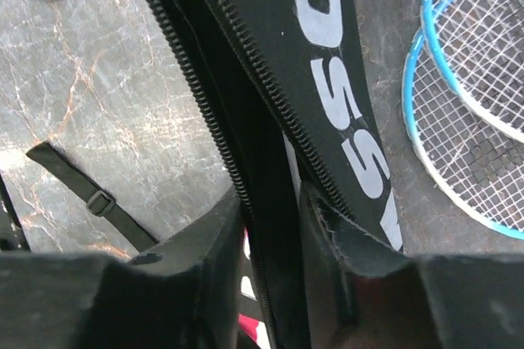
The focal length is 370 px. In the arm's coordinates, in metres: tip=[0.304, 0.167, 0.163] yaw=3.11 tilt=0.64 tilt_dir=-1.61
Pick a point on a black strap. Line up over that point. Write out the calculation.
Black strap: pixel (43, 155)
Going straight down, the gripper lands at: (273, 189)
Offset right in the picture ≈ -0.194 m
Offset up in the picture ≈ -0.029 m (measured parallel to the ground, though from here the point appears above the landing spot)
Picture right, in the arm's axes = (cos(yaw), sin(yaw)) = (cos(3.11), sin(3.11)) = (-1.000, 0.032)
Picture up, in the arm's axes = (-sin(yaw), cos(yaw)) = (-0.032, -1.000)
Move = offset right × picture right + offset up × picture up = -0.194 × (-1.000, 0.032) + (-0.029) × (-0.032, -1.000) = (0.195, 0.023) m
Goal = tip + move = (0.304, 0.167) + (0.195, 0.023) = (0.499, 0.190) m
Length of the move = √(0.195² + 0.023²) = 0.196 m
Lined up to begin with (within 0.02 m)? 0.196 ≥ 0.02, so no
